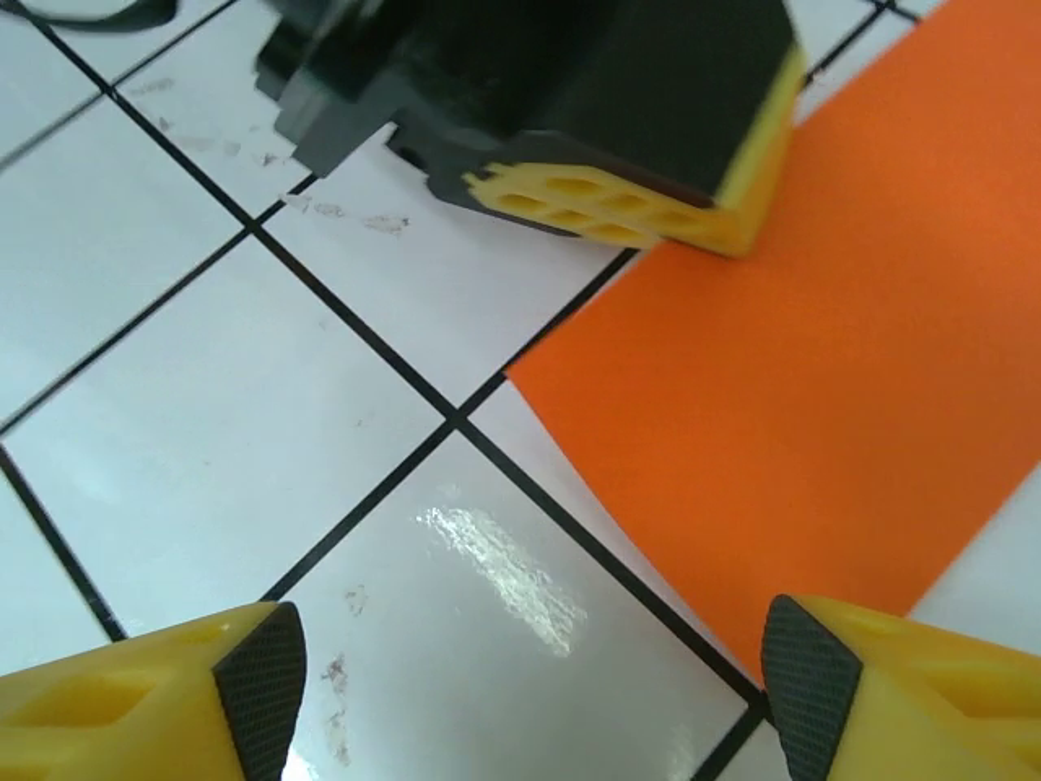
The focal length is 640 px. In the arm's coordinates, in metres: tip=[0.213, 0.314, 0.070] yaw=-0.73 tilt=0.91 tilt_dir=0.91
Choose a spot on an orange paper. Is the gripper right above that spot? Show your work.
Orange paper: pixel (804, 415)
Where the gripper would land: (559, 660)
Gap right in the picture ≈ 0.064 m
Gap up in the picture ≈ 0.055 m
Picture right, in the arm's axes = (cos(yaw), sin(yaw)) = (cos(-0.73), sin(-0.73)) = (0.745, -0.667)
Picture up, in the arm's axes = (-sin(yaw), cos(yaw)) = (0.667, 0.745)
Move = gap right × picture right + gap up × picture up = 0.064 × (0.745, -0.667) + 0.055 × (0.667, 0.745) = (0.084, -0.002) m
New position = tip + move = (0.213, 0.314) + (0.084, -0.002) = (0.297, 0.312) m
Distance to move = √(0.084² + (-0.002)²) = 0.084 m
Lined up (within 0.02 m)? 0.084 ≥ 0.02, so no
